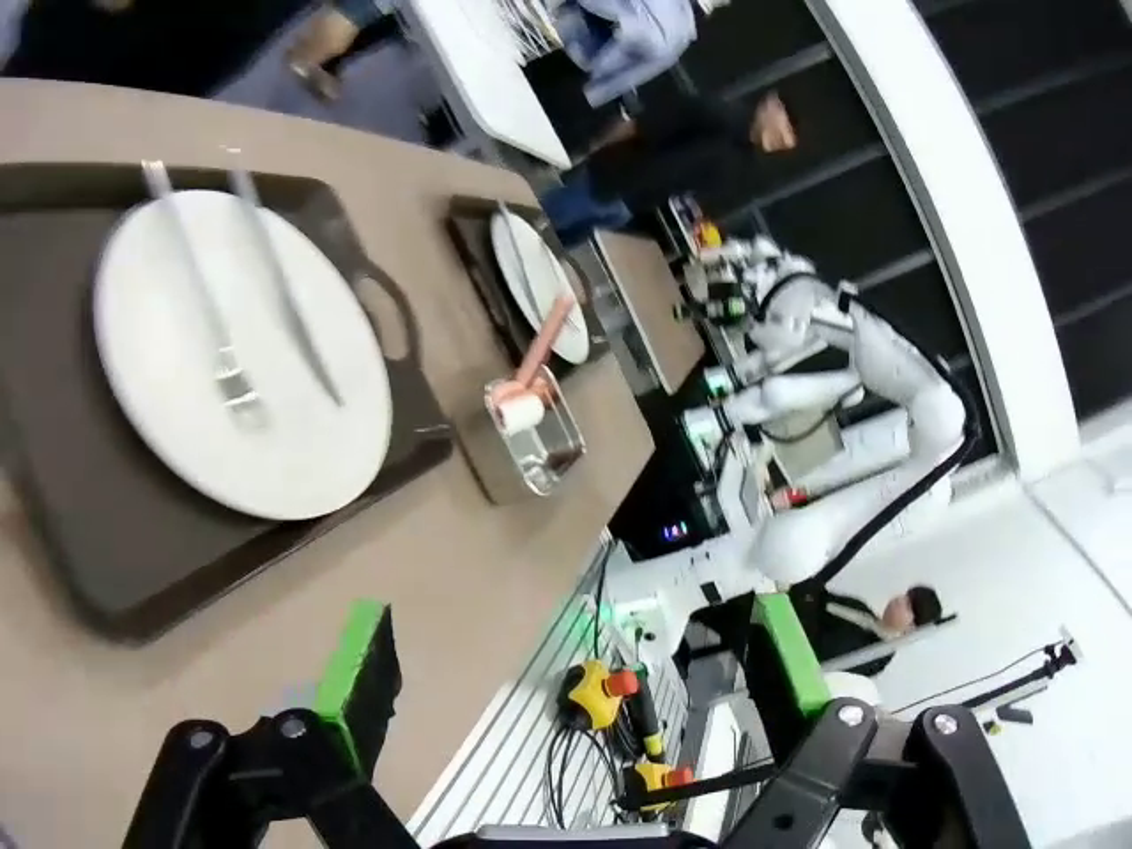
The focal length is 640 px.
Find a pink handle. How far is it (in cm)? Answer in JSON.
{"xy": [540, 349], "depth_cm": 66.6}
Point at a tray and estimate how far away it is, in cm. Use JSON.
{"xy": [144, 549], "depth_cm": 29.9}
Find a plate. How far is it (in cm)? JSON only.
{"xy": [315, 455], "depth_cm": 43.4}
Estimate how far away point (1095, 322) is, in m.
3.60
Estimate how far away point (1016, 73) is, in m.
3.30
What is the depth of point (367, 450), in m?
0.48
